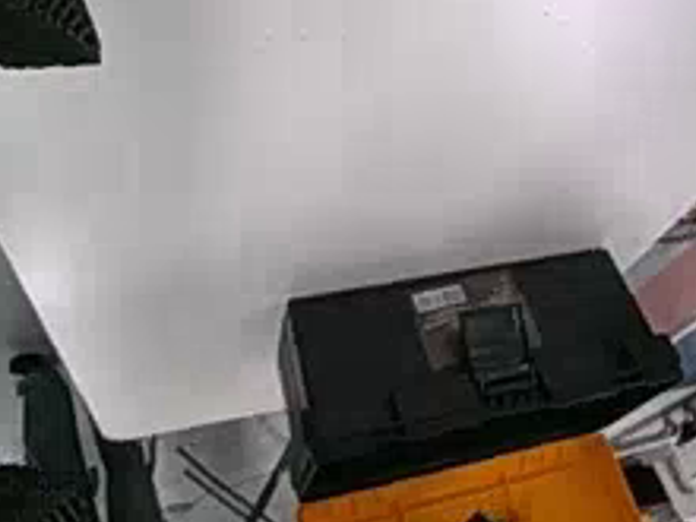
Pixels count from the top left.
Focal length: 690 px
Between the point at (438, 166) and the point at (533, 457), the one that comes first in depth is the point at (438, 166).
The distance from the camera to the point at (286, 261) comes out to 55.0 cm.
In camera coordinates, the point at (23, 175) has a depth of 38.7 cm.
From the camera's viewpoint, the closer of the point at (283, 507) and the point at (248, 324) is the point at (248, 324).
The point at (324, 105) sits 40.0 cm from the camera.
